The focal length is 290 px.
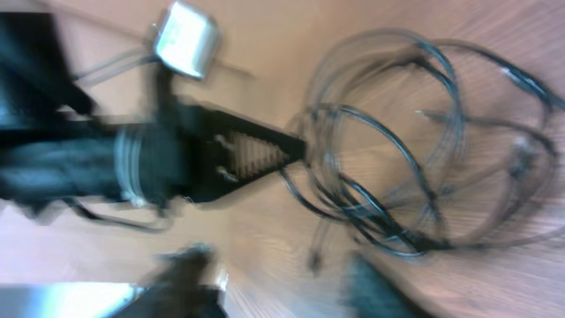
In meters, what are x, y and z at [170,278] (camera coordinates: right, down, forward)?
(-0.027, 0.030, 0.070)

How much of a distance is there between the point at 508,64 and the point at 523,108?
0.157ft

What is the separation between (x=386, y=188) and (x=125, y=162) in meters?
0.319

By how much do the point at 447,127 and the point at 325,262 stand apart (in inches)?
11.41

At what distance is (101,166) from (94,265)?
835 millimetres

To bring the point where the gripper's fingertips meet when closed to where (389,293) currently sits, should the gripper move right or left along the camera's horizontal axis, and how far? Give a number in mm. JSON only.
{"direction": "right", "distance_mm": 25}

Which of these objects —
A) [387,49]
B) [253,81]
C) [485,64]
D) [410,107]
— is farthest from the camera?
[253,81]

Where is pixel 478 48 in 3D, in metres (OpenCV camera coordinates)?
(0.211, -0.117, 0.303)

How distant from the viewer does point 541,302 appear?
0.221 metres

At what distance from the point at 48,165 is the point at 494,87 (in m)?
0.379

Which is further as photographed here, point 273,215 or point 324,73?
point 273,215

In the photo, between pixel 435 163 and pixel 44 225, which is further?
pixel 44 225

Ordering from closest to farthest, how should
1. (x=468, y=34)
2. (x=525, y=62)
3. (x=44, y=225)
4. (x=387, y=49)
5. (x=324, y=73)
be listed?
(x=525, y=62) → (x=468, y=34) → (x=387, y=49) → (x=324, y=73) → (x=44, y=225)

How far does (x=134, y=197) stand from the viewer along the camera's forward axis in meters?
0.190

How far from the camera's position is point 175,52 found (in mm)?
183

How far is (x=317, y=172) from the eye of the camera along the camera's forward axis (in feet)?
1.837

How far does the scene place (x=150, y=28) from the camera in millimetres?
851

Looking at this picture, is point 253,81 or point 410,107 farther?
point 253,81

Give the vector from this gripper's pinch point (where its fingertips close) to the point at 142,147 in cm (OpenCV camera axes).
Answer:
(-8.8, -4.2, 8.8)

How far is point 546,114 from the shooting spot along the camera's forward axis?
0.238m

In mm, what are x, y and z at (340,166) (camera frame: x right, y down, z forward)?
(102, 15, 492)

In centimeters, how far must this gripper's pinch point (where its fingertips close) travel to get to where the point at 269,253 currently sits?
63.3

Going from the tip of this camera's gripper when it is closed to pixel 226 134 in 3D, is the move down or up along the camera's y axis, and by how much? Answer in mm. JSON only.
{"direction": "up", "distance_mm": 50}

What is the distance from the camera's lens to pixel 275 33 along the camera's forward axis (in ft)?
2.606

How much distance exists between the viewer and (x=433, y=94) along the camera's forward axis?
343 mm

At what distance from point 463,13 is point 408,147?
0.537 feet

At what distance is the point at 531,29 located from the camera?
0.853 feet
